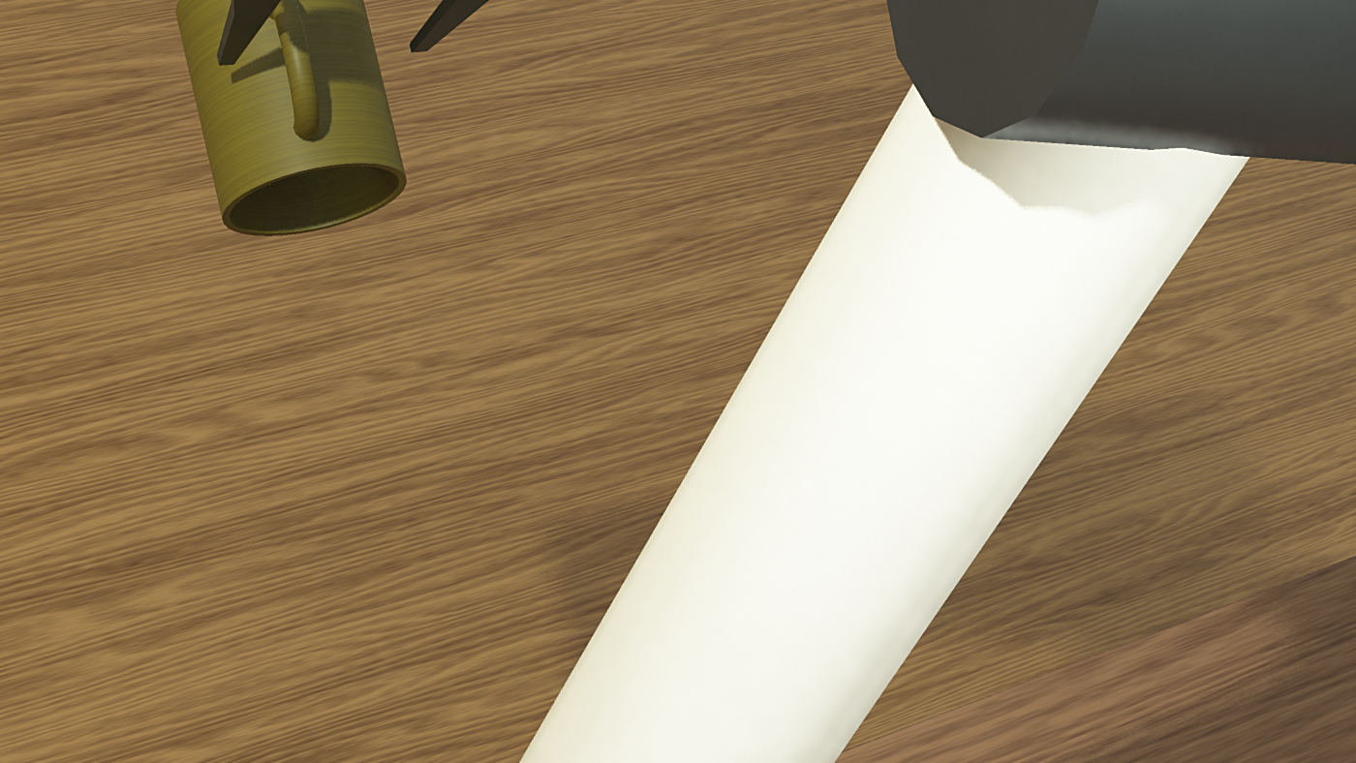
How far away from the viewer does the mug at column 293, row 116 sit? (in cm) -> 137 cm
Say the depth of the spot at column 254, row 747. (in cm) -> 251 cm
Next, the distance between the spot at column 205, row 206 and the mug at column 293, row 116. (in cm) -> 163 cm
